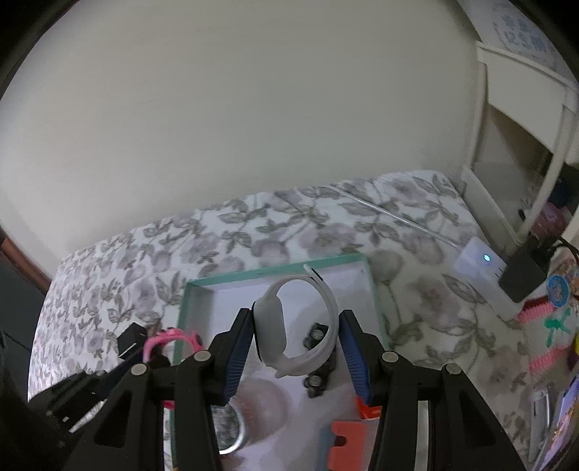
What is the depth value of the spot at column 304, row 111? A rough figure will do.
Roughly 30 cm from the viewpoint.
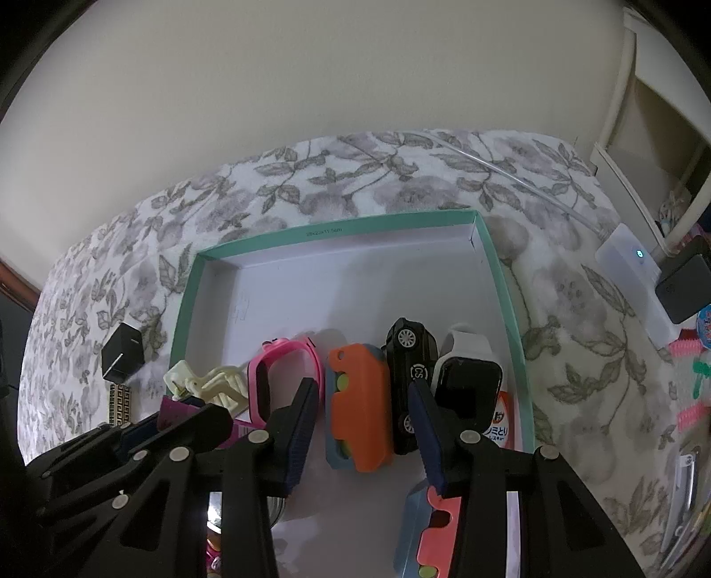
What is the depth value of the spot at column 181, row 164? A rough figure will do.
Roughly 31 cm from the viewpoint.
